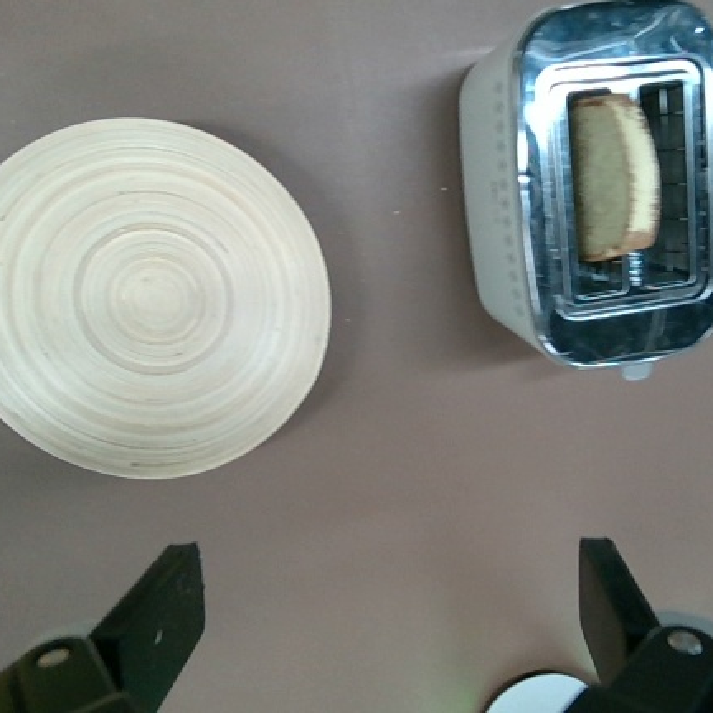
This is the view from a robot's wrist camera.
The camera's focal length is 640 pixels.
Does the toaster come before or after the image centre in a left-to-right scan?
after
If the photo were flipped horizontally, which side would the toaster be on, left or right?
left
